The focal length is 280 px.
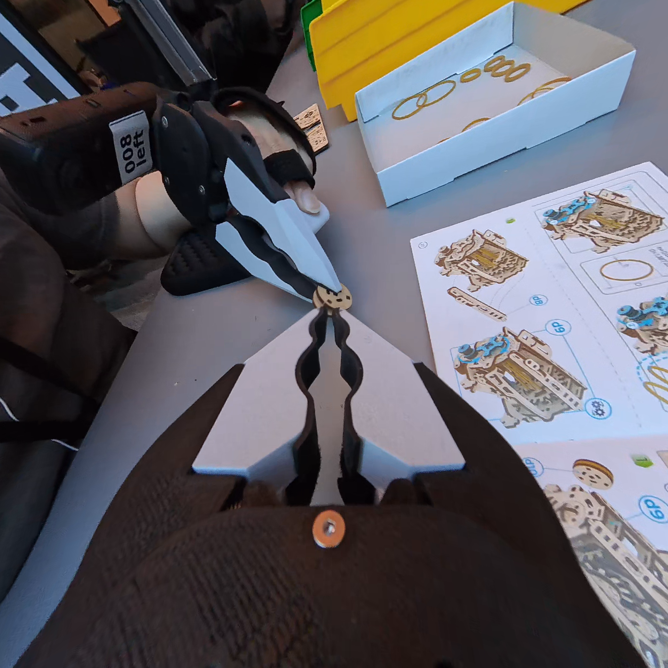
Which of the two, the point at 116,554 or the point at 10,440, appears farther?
the point at 10,440

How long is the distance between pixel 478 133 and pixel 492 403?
19.4 cm

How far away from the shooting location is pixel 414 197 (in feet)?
0.80

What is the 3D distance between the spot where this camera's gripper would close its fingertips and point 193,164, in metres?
0.13

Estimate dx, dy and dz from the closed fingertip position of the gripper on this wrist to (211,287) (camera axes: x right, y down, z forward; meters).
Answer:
(-0.133, -0.038, 0.156)

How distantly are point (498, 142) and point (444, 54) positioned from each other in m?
0.18

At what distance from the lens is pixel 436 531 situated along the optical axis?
50 millimetres

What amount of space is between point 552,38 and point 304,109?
37.4 centimetres

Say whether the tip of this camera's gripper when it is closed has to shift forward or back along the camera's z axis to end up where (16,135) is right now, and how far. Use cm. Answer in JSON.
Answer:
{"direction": "back", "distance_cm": 2.7}

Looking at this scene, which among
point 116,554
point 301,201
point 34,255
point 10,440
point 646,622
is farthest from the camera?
point 34,255

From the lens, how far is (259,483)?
6.0 cm

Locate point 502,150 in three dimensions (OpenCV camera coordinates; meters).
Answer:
(0.129, -0.141, 0.215)

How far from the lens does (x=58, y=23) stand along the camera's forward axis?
11.880 ft

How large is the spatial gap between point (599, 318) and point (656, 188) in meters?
0.09

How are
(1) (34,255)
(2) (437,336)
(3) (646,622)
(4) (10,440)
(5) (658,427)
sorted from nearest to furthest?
(3) (646,622) → (5) (658,427) → (2) (437,336) → (4) (10,440) → (1) (34,255)

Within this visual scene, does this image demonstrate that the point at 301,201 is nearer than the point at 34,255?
Yes

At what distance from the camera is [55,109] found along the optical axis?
143 millimetres

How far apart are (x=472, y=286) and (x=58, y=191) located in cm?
23.7

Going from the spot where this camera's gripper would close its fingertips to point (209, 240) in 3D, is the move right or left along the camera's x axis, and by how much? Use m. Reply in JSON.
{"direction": "left", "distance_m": 0.096}

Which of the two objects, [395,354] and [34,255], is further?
[34,255]

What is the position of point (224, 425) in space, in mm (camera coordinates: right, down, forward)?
(-29, 24, 74)

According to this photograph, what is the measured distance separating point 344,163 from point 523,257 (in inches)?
9.35

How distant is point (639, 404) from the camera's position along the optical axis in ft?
0.37

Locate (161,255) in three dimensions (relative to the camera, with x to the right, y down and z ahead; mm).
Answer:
(-253, -116, 411)

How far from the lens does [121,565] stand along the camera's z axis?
0.05m

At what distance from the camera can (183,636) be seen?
0.04m

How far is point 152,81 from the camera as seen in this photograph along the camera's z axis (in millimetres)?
933
